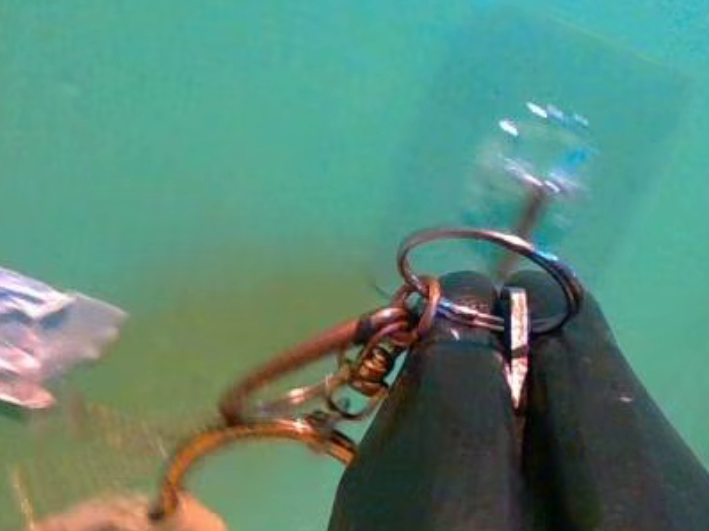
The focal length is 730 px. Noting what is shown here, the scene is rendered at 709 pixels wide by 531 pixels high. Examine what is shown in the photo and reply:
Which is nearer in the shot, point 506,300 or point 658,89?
point 506,300

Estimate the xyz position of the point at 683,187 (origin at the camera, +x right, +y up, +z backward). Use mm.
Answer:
(76, 18, -160)

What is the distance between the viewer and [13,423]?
5.64 inches

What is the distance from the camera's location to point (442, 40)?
126mm

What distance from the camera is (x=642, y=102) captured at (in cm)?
14.4

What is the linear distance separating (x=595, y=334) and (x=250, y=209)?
7.2cm

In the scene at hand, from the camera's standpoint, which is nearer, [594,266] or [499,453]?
[499,453]

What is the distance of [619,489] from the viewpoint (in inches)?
2.38

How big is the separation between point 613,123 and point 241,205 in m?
0.077

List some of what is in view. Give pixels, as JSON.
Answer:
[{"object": "thin silver key ring", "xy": [492, 278]}]

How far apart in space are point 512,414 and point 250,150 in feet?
0.240

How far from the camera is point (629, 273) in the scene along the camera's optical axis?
169 millimetres

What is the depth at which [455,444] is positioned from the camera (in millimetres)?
66

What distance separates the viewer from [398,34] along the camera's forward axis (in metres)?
0.123

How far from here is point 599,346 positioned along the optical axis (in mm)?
77

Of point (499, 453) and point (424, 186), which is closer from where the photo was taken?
point (499, 453)

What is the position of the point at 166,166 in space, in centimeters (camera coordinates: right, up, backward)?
(-3.1, 1.7, -12.5)

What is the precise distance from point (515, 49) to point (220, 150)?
0.056m
